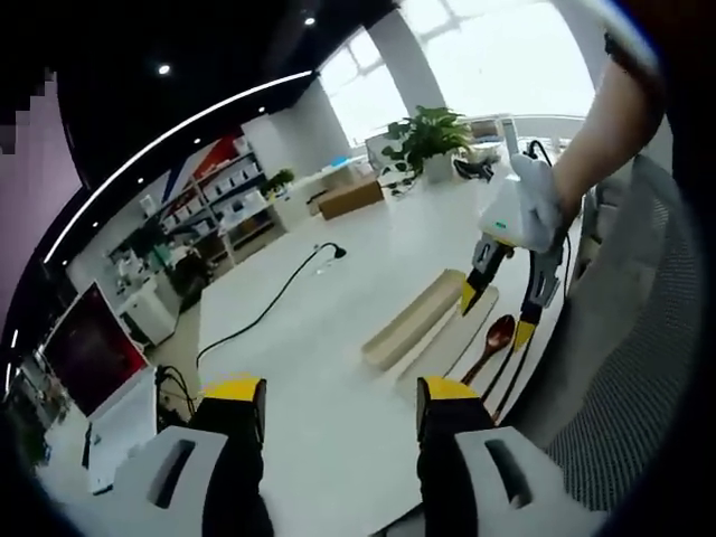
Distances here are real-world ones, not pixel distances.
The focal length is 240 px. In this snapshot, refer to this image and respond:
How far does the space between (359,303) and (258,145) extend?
5848mm

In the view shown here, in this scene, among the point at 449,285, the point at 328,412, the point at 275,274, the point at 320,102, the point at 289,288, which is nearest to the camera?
the point at 328,412

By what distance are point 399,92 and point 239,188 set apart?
162.30 inches

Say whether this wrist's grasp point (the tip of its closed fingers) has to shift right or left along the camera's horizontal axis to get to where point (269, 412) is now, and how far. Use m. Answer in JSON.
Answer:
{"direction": "left", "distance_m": 0.141}

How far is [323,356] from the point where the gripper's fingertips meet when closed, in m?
0.311

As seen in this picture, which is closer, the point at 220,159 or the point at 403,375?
the point at 403,375

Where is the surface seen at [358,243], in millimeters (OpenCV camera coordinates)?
(21, -90, 760)

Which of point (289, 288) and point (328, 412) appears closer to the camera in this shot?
point (328, 412)

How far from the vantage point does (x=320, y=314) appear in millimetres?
524

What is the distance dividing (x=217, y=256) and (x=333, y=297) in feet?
15.897

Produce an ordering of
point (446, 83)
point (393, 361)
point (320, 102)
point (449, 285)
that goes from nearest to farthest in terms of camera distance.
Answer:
1. point (393, 361)
2. point (449, 285)
3. point (446, 83)
4. point (320, 102)

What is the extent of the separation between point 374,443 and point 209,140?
21.151 feet

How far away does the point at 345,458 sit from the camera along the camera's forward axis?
237mm

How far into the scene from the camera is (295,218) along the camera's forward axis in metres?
3.164

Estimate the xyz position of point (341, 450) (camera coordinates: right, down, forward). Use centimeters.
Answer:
(-1.4, 23.8, 24.9)

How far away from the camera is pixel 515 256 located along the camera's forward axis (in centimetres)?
41.2

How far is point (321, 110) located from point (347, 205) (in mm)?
4565

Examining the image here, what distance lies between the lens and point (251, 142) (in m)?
4.792

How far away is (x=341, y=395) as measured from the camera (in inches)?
12.91

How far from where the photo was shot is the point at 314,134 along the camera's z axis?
4.919 m

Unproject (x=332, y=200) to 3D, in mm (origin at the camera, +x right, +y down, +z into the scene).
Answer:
(-90, -331, 1078)

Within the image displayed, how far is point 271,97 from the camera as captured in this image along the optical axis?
4.359m

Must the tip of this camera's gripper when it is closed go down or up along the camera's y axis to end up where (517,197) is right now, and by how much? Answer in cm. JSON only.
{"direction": "up", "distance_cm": 10.7}

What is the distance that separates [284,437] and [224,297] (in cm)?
71.2

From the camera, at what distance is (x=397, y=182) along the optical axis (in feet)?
3.329

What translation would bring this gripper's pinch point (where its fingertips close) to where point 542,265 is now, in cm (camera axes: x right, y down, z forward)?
(19.6, -5.6, 6.0)

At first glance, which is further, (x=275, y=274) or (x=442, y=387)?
(x=275, y=274)
